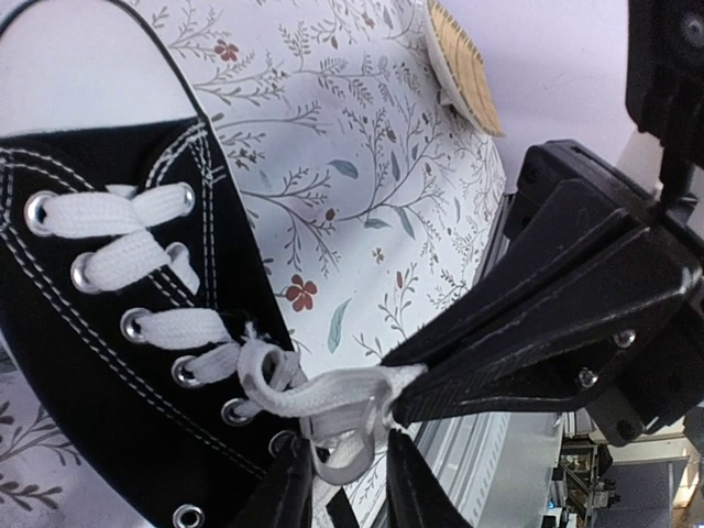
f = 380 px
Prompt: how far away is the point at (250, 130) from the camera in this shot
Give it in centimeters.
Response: Around 16.1 centimeters

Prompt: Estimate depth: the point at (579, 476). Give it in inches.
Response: Around 94.4 inches

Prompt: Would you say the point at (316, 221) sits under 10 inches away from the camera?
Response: Yes

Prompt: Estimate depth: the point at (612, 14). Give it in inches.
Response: Around 14.8 inches

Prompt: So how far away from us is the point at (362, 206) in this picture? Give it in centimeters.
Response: Around 22.2 centimeters

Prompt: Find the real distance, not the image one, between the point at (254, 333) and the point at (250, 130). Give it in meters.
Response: Around 0.105 meters

